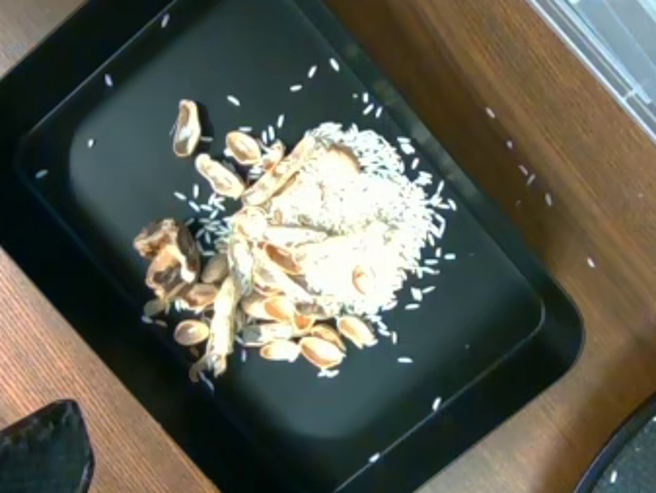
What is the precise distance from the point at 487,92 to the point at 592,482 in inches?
8.44

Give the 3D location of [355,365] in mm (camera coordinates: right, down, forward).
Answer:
(16, 63, 344)

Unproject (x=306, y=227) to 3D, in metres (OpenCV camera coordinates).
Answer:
(-0.010, -0.010, 0.332)

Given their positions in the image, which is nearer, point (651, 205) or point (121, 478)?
point (651, 205)

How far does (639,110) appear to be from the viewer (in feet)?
0.993

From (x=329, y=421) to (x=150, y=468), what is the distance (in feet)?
0.330

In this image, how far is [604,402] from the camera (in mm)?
328

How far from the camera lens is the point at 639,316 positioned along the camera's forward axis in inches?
12.57

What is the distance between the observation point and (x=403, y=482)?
0.334 meters

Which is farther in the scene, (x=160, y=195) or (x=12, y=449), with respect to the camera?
(x=160, y=195)

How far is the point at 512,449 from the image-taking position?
0.338 meters

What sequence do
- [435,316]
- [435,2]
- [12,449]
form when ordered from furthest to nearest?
[435,316], [435,2], [12,449]

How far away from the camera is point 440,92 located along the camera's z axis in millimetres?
316

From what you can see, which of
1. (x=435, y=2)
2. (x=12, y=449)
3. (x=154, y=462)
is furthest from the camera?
(x=154, y=462)

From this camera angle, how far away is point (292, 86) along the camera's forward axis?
12.82 inches

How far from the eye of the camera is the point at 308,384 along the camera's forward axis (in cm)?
34.9

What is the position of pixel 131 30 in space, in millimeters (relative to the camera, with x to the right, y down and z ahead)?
(-99, -110, 328)

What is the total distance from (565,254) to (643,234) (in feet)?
0.137

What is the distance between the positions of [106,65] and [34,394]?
0.593 feet

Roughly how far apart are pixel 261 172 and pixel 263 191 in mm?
10

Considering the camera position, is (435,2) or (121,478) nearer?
(435,2)

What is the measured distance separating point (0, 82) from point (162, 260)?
11.3 centimetres

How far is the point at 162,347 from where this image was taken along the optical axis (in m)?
0.356
